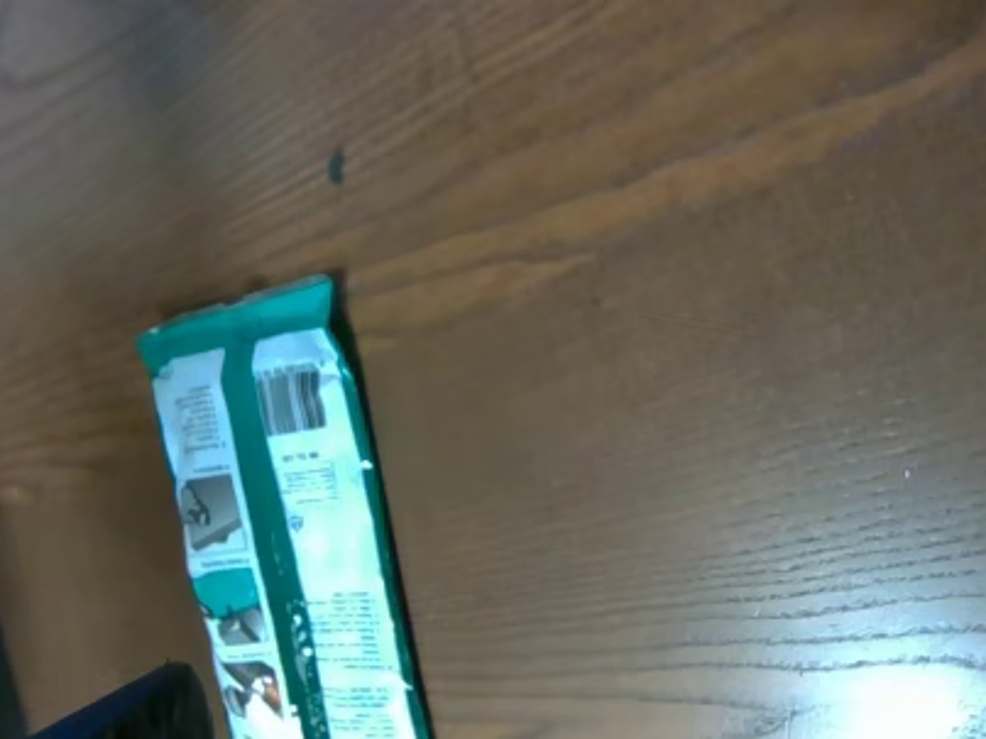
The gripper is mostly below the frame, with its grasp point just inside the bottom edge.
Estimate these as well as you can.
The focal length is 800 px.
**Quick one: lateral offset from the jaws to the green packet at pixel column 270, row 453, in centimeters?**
left: 15.8

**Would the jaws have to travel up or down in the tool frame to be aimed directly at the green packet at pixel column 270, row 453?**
down

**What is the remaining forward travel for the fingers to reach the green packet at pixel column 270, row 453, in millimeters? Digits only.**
269

